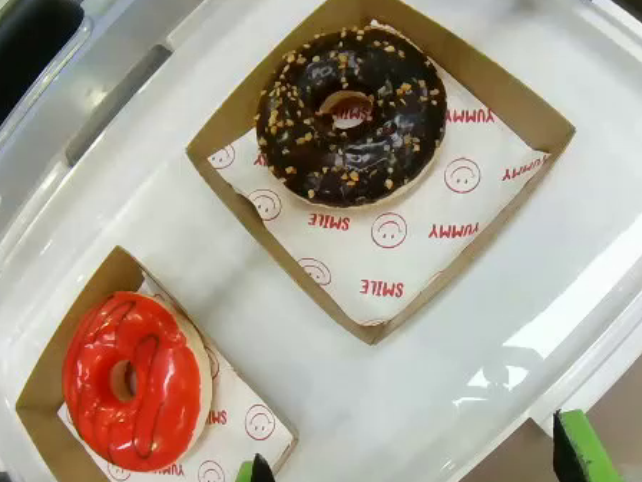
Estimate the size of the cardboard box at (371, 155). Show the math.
True size ≈ 14.4 cm
Edge pixels: (275, 257), (473, 49)
Size in the image = √((473 − 275)² + (257 − 49)²) = 287 px
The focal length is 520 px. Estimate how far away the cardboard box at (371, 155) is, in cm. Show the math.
Distance from the camera = focal length × true size / size in the image = 520 × 14.4 / 287 = 26.1 cm
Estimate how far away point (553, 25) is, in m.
0.24
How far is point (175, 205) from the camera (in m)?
0.28
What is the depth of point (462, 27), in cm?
25.6
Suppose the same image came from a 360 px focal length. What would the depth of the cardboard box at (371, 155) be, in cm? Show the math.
Distance from the camera = focal length × true size / size in the image = 360 × 14.4 / 287 = 18.1 cm
